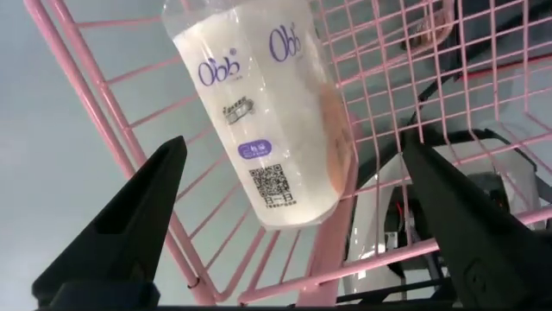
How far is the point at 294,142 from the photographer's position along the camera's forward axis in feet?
0.61

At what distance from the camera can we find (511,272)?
2.68 inches

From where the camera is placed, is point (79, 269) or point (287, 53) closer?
point (79, 269)

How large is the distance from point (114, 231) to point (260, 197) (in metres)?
0.13

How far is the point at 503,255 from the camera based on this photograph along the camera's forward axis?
7.1 centimetres

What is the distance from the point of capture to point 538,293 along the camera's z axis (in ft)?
0.21

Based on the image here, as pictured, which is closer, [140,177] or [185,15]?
[140,177]

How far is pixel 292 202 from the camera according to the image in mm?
203

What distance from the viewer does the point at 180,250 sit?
7.48 inches

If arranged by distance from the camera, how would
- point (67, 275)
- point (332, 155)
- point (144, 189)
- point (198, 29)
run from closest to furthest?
point (67, 275)
point (144, 189)
point (198, 29)
point (332, 155)

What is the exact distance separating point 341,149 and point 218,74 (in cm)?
11.7

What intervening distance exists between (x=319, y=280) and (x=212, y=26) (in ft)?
0.63

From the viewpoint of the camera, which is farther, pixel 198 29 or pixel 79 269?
pixel 198 29

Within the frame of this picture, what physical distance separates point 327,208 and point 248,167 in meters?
0.07

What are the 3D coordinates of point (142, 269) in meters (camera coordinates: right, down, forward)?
(-0.041, 0.033, 0.087)

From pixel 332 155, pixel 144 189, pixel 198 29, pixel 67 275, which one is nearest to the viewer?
pixel 67 275

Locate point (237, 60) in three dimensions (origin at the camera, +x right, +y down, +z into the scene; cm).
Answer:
(-2.3, -5.8, 16.5)

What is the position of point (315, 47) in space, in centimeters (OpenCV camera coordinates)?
(3.0, -8.9, 22.4)

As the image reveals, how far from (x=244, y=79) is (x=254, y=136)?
3.7 cm

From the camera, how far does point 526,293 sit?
0.07 meters

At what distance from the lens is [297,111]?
184mm

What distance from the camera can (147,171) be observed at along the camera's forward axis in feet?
0.34

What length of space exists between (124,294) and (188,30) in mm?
149
